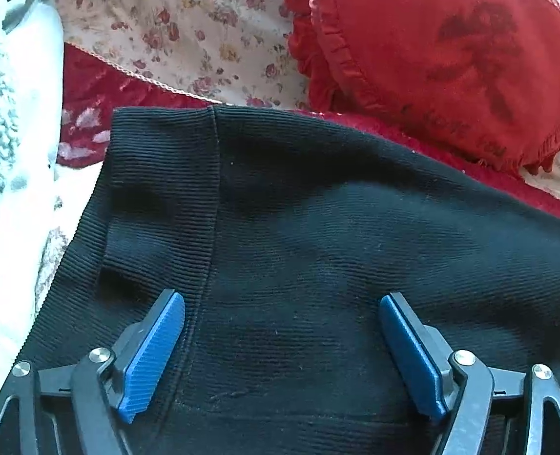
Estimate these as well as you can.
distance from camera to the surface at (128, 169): 12.3 cm
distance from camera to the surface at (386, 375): 9.5 cm
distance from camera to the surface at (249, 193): 13.9 cm
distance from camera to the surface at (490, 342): 9.6 cm
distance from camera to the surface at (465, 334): 10.1 cm
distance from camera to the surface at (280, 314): 11.3 cm
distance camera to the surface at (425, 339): 8.3 cm
